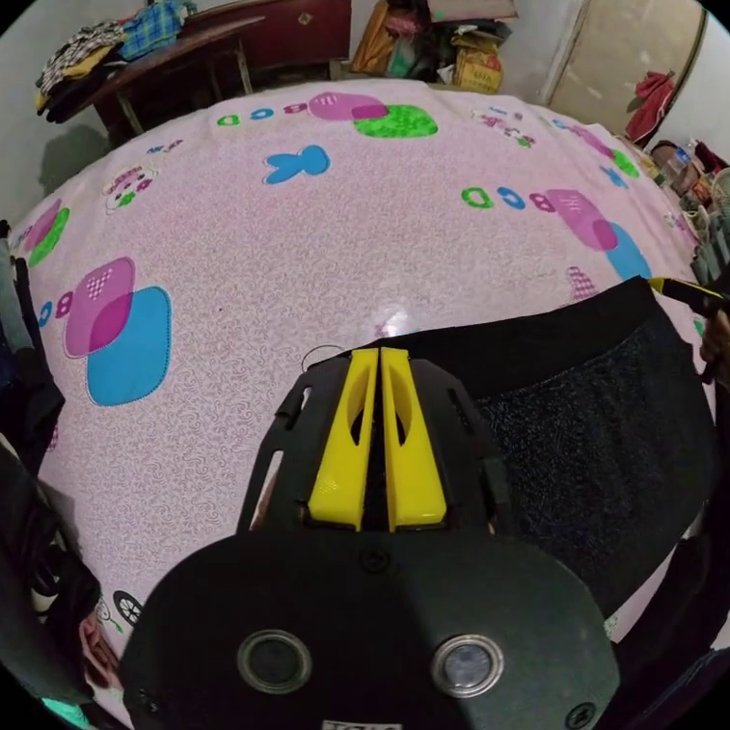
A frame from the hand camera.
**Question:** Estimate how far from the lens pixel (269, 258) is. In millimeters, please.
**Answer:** It's about 258 mm away.

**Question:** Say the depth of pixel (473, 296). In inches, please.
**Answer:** The camera is 10.1 in from pixel (473, 296).

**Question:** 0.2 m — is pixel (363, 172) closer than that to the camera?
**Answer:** No.

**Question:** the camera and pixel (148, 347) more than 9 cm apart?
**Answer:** Yes.

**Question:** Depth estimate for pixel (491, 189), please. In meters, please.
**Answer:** Depth: 0.304 m.

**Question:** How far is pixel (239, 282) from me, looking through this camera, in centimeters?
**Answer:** It's about 25.0 cm away.

